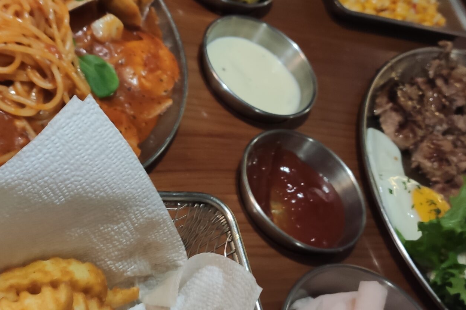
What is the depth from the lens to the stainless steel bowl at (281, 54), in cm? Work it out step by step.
Edge pixels: (204, 70), (313, 70)
Real span parallel to the image plane ≈ 7.4 cm
Span in pixels = 313 - 204 = 109 px
Focal length ≈ 720 px
Depth = focal length · real span / span in pixels = 720 · 7.4 / 109 = 48.9 cm
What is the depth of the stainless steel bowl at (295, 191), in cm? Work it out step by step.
Edge pixels: (240, 193), (362, 193)
Real span parallel to the image plane ≈ 7.5 cm
Span in pixels = 362 - 240 = 122 px
Depth = focal length · real span / span in pixels = 720 · 7.5 / 122 = 44.3 cm
